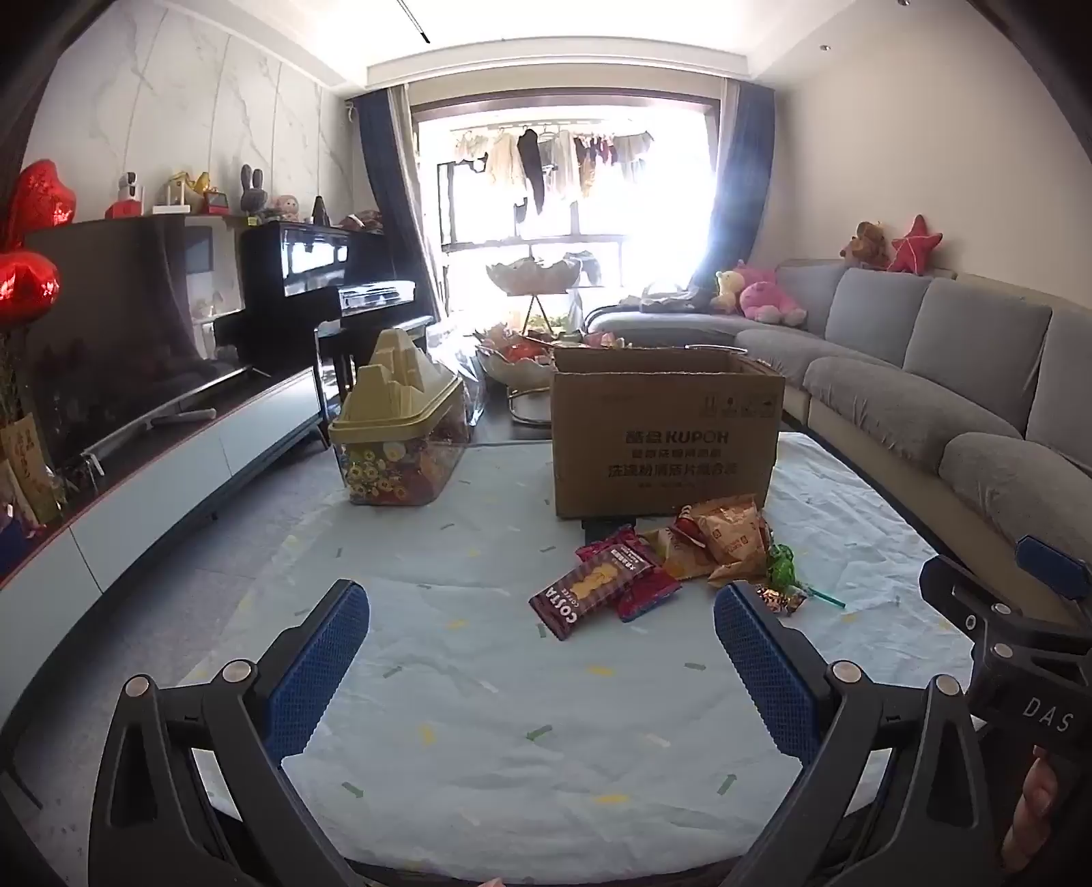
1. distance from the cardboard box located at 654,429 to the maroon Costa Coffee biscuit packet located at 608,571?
Approximately 5.6 inches
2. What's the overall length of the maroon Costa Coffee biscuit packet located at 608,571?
Approximately 3.5 inches
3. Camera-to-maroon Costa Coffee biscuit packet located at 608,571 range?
Approximately 12.2 inches
